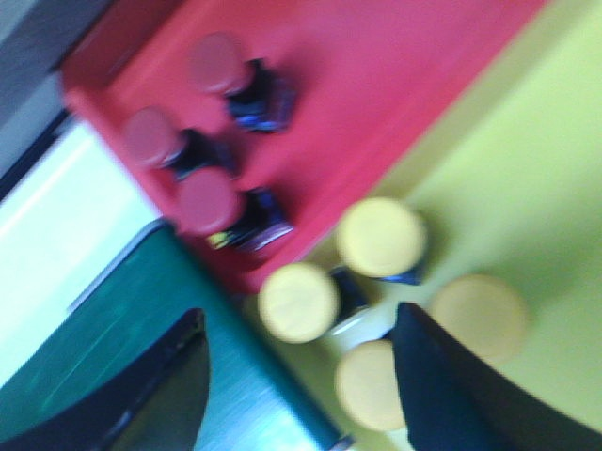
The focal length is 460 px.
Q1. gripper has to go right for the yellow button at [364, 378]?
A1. Yes

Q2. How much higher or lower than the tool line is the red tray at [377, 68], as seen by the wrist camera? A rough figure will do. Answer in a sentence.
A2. In the tool frame, the up-or-down offset from the tool line to the red tray is 5 centimetres up.

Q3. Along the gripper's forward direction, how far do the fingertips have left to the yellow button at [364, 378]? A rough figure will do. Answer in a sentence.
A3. The approach depth from the fingertips to the yellow button at [364, 378] is about 7 centimetres.

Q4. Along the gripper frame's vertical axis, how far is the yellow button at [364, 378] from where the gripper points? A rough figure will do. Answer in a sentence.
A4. Measured in the wrist cam image, the yellow button at [364, 378]'s vertical distance from the end effector's aim line is 7 centimetres down.

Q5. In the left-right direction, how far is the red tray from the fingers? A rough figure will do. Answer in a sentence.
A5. I need to move sideways to line up with the red tray, and the move is 5 centimetres to the right.

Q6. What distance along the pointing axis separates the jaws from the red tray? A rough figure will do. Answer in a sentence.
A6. In the gripper's forward direction, the gap from the tips to the red tray measures 23 centimetres.

